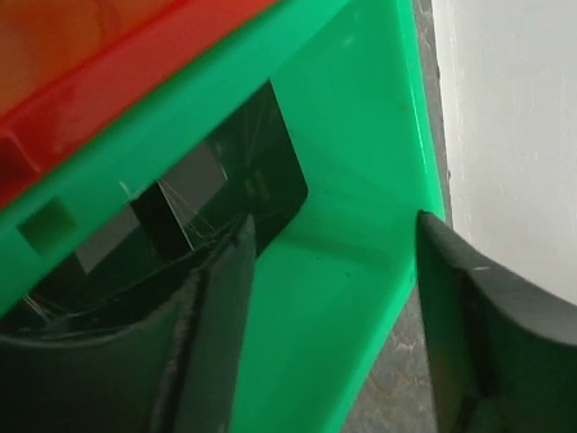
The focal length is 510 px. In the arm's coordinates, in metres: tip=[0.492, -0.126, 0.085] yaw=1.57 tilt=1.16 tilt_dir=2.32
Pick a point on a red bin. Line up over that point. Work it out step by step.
Red bin: at (113, 22)
Going straight down, the gripper lands at: (191, 204)
Offset right in the image ≈ -0.062 m
Offset up in the image ≈ 0.055 m
Image right, in the arm's axes = (cos(yaw), sin(yaw)) = (cos(1.57), sin(1.57)) = (0.001, 1.000)
Image up, in the arm's axes = (-sin(yaw), cos(yaw)) = (-1.000, 0.001)
Move = offset right · image right + offset up · image up = -0.062 · (0.001, 1.000) + 0.055 · (-1.000, 0.001) = (-0.055, -0.062) m
Goal = tip + move = (0.492, -0.126) + (-0.055, -0.062) = (0.437, -0.188) m
Length of the move = √((-0.055)² + (-0.062)²) = 0.083 m
Lined up already (within 0.02 m)? 0.083 ≥ 0.02, so no
